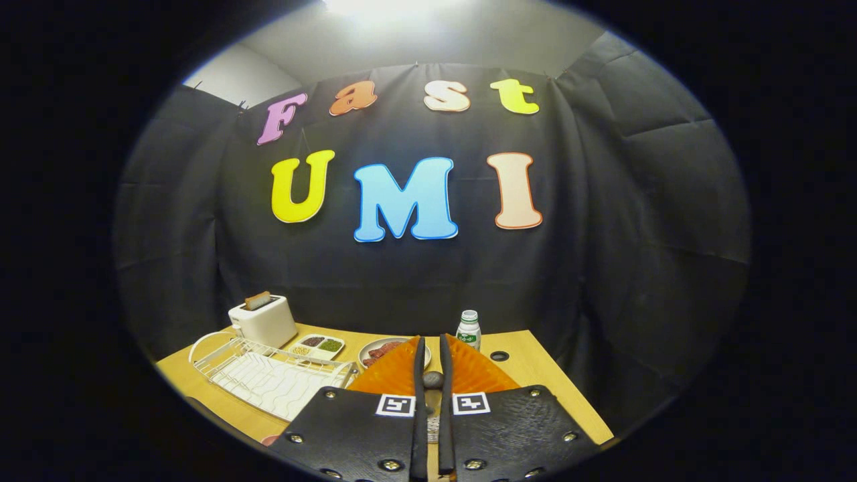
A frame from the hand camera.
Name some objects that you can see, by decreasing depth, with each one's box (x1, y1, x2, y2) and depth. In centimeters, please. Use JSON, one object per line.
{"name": "colorful letter", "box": [271, 150, 335, 223], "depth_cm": 70.2}
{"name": "colorful letter", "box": [354, 157, 458, 242], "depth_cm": 68.0}
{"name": "colorful letter", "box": [487, 153, 542, 230], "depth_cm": 67.0}
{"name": "colorful letter", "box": [329, 80, 377, 116], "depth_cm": 67.0}
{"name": "colorful letter", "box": [424, 80, 471, 112], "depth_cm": 65.8}
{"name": "colorful letter", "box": [489, 78, 539, 114], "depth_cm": 63.9}
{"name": "divided food tray", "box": [286, 333, 345, 360], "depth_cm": 55.2}
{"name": "white toaster", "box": [228, 295, 297, 348], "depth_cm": 50.1}
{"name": "white bottle", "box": [456, 310, 481, 351], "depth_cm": 44.9}

